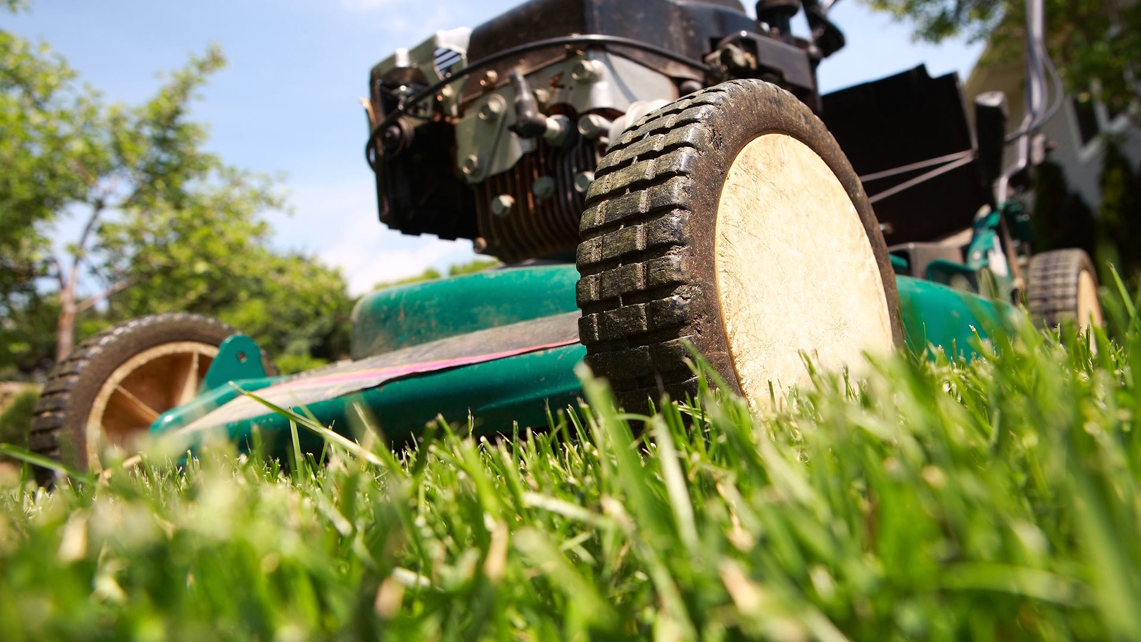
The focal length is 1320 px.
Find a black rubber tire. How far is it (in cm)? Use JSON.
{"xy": [679, 235], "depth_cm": 64.7}
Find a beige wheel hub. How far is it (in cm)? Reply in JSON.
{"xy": [793, 270], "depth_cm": 73.1}
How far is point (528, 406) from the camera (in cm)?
79.6
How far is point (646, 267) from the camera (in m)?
0.65
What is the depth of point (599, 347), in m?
0.66
